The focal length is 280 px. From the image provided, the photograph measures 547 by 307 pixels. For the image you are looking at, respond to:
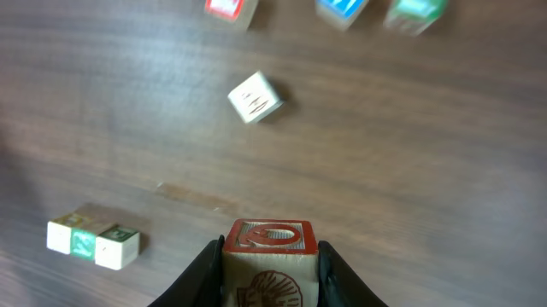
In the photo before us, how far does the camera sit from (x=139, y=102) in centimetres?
27.9

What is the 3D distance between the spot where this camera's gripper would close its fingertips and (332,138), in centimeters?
16.7

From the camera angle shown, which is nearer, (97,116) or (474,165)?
(474,165)

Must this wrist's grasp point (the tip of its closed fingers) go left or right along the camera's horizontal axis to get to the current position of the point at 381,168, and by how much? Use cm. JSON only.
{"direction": "right", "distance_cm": 9.6}

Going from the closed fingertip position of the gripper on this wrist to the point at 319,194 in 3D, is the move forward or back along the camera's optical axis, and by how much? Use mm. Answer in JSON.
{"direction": "forward", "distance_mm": 159}

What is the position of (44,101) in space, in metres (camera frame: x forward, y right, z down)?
(0.302, -0.249, -0.056)

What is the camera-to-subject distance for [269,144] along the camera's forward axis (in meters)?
0.257

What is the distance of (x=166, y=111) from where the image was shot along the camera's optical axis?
0.899 feet

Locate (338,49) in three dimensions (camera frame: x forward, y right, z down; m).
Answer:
(0.235, 0.057, -0.087)

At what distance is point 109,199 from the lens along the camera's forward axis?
301 millimetres

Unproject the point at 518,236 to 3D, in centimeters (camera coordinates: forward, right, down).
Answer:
(22.6, 20.3, 6.9)

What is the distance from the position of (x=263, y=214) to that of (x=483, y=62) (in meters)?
0.223

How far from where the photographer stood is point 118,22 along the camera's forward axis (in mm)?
272

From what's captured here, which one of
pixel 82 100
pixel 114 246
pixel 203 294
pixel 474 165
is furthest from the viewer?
pixel 82 100

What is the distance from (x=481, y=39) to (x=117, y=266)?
381mm

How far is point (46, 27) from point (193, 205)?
24.4 cm

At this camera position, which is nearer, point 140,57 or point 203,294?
point 203,294

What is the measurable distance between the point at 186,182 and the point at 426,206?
22.3cm

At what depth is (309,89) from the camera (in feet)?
0.800

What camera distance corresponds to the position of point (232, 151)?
265 mm

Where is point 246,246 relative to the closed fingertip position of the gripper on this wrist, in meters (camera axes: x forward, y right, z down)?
(-0.009, -0.007, -0.006)

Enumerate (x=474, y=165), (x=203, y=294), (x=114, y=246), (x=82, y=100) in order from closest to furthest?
(x=203, y=294) < (x=474, y=165) < (x=114, y=246) < (x=82, y=100)

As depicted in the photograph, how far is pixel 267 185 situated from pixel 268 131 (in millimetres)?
51

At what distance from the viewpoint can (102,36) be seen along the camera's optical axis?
10.93 inches

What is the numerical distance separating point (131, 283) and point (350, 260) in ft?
0.796

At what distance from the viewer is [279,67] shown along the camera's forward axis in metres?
0.247

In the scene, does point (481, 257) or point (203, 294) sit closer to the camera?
point (203, 294)
